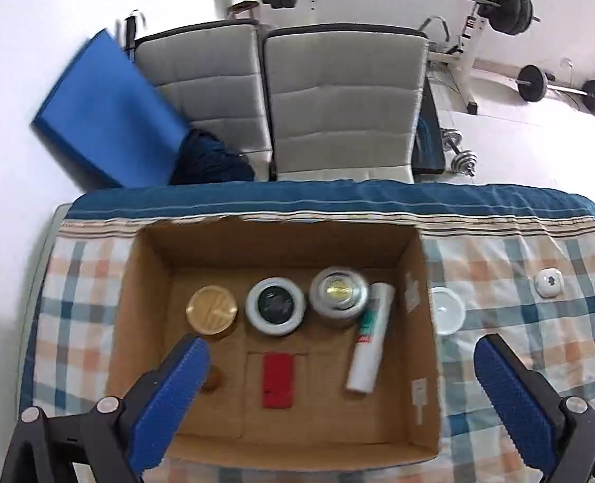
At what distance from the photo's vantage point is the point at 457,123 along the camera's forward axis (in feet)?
5.183

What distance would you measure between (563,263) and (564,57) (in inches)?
97.18

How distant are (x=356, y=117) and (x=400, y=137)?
0.141m

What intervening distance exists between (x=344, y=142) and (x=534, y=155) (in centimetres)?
139.2

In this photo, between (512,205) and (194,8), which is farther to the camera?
(194,8)

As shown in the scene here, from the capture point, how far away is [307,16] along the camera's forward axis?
1.560 m

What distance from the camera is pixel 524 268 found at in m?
0.405

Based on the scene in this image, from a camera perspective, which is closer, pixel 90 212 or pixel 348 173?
pixel 90 212

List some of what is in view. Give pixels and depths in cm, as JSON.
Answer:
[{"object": "checked cloth", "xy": [523, 284], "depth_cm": 39.5}]

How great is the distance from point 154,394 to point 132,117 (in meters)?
0.803

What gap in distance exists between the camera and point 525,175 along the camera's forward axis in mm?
1388

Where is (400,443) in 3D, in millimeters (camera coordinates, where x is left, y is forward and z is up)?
(-112, 306, -234)

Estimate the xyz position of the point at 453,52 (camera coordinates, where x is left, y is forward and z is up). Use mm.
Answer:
(-1010, 1722, 1289)

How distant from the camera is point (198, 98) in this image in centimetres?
83.2

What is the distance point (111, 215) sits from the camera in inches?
19.73

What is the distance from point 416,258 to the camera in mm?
342

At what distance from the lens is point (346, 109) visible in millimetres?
761
